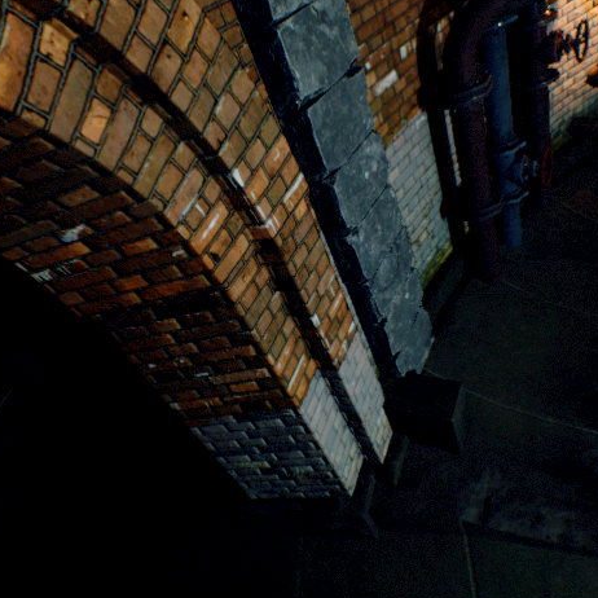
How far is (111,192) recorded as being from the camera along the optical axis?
1.45m

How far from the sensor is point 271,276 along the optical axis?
7.19ft

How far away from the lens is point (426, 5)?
122 inches

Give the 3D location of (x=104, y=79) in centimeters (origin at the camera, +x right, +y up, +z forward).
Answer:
(-64, 72, 129)

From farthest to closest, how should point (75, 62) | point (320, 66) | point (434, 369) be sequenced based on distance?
point (434, 369) > point (320, 66) > point (75, 62)

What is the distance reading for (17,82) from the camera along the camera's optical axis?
107 cm

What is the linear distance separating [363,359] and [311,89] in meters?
1.72

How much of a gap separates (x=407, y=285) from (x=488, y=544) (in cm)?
184

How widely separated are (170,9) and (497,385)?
3477mm

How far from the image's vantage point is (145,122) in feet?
4.74

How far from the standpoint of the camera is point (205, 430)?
2776mm

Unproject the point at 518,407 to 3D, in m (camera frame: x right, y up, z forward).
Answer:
(1.71, -0.84, 3.42)

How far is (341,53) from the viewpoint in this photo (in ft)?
7.26

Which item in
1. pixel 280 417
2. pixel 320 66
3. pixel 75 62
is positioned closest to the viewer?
pixel 75 62

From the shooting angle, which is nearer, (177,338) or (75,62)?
(75,62)

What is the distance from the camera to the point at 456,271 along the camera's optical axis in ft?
13.6

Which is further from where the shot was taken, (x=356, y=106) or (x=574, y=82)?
(x=574, y=82)

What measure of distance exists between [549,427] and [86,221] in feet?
11.2

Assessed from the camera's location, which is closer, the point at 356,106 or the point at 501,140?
the point at 356,106

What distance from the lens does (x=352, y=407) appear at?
2.81 meters

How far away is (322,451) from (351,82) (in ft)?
7.44

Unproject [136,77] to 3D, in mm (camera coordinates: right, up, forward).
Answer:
(-542, 739, 1314)

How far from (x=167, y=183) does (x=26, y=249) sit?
75 cm
